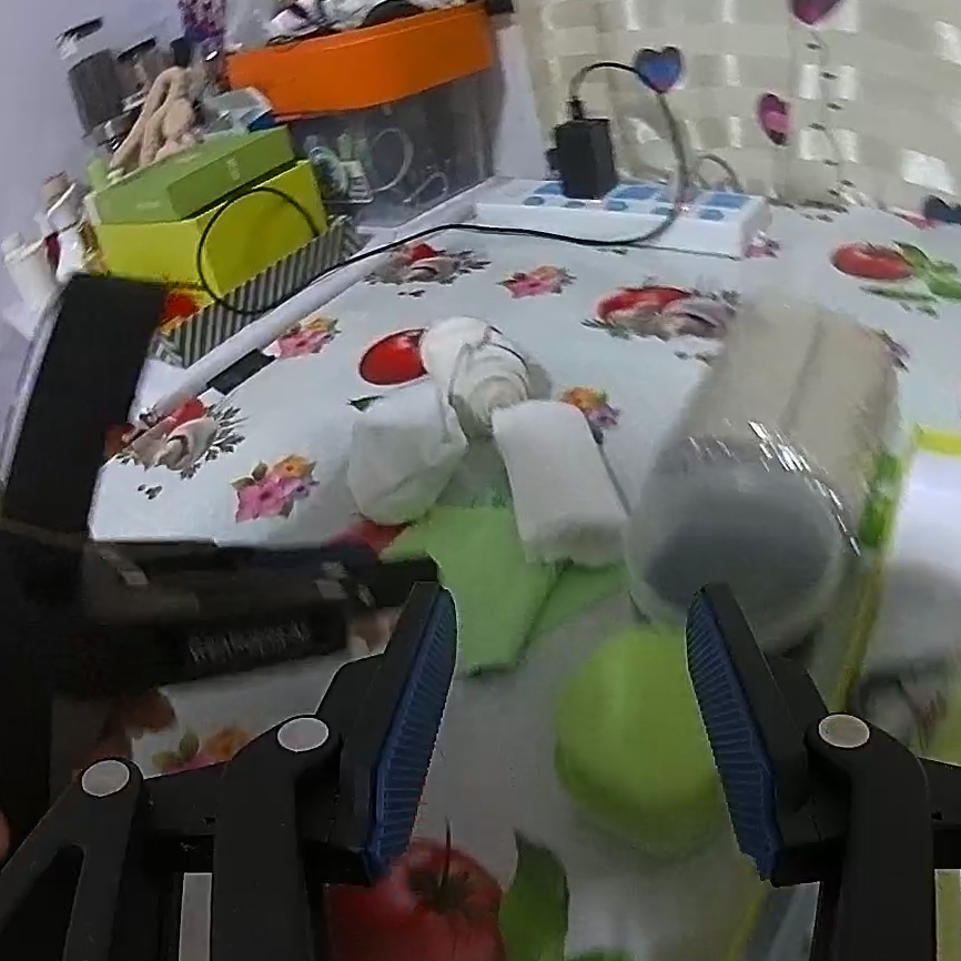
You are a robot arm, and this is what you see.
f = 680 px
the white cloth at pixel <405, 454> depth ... 30.7cm.
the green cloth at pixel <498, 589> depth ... 27.0cm.
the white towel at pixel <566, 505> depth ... 27.0cm.
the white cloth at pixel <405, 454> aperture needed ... 5.8cm.
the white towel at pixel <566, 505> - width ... 4.2cm.
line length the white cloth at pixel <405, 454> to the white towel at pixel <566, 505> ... 8.5cm.
